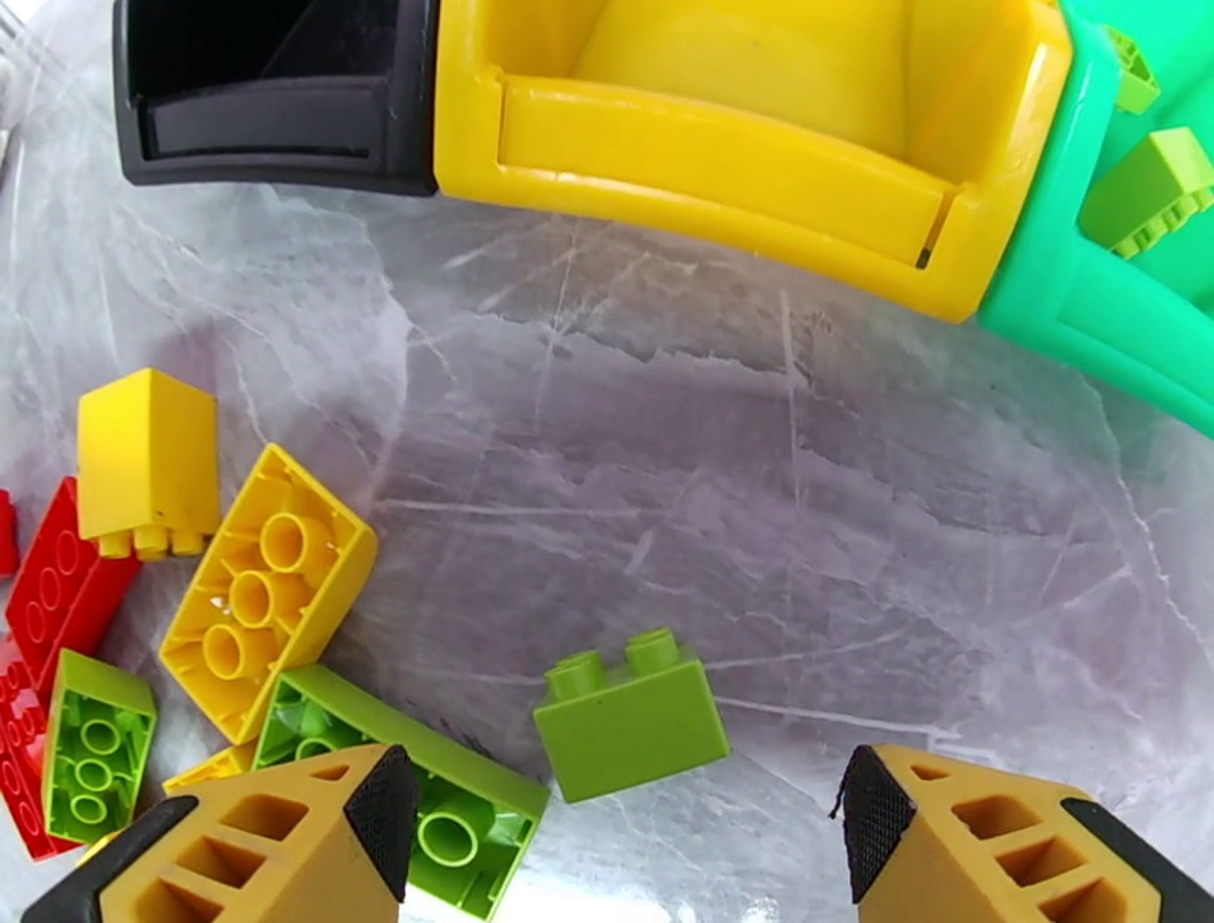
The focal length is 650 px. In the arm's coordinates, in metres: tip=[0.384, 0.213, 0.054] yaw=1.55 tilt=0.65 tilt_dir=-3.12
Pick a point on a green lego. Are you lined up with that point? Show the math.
Green lego: pixel (638, 723)
Spot straight below the gripper: (639, 758)
Gap right in the image ≈ 0.000 m
Gap up in the image ≈ 0.006 m
Image right, in the arm's axes = (cos(yaw), sin(yaw)) = (cos(1.55), sin(1.55)) = (0.021, 1.000)
Image up, in the arm's axes = (-sin(yaw), cos(yaw)) = (-1.000, 0.021)
Move = gap right × image right + gap up × image up = 0.000 × (0.021, 1.000) + 0.006 × (-1.000, 0.021) = (-0.006, 0.000) m
Goal = tip + move = (0.384, 0.213) + (-0.006, 0.000) = (0.378, 0.213) m
Distance to move = √((-0.006)² + 0.000²) = 0.006 m
Lined up (within 0.02 m)? 0.006 < 0.02, so yes
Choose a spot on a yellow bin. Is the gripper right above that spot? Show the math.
Yellow bin: pixel (811, 146)
Spot straight below the gripper: (639, 758)
Gap right in the image ≈ 0.035 m
Gap up in the image ≈ 0.110 m
Image right, in the arm's axes = (cos(yaw), sin(yaw)) = (cos(1.55), sin(1.55)) = (0.021, 1.000)
Image up, in the arm's axes = (-sin(yaw), cos(yaw)) = (-1.000, 0.021)
Move = gap right × image right + gap up × image up = 0.035 × (0.021, 1.000) + 0.110 × (-1.000, 0.021) = (-0.109, 0.037) m
Goal = tip + move = (0.384, 0.213) + (-0.109, 0.037) = (0.275, 0.250) m
Distance to move = √((-0.109)² + 0.037²) = 0.115 m
Lined up (within 0.02 m)? 0.115 ≥ 0.02, so no
